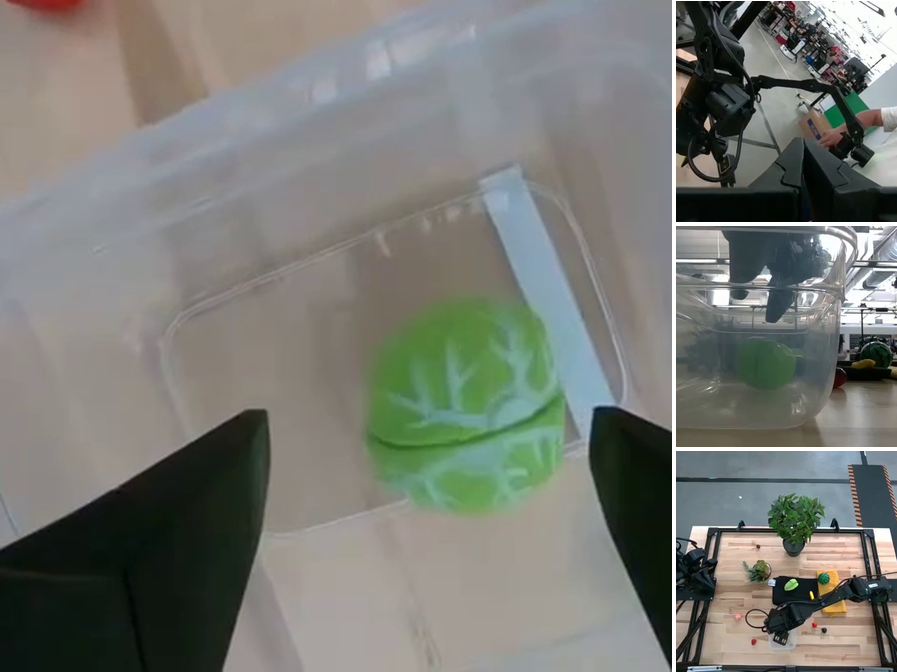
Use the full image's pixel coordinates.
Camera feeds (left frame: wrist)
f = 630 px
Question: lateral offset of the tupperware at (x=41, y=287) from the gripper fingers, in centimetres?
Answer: left by 11.3

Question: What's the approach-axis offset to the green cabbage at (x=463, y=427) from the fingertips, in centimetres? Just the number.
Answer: 3.1

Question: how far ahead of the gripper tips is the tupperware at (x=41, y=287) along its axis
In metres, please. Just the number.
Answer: 0.084

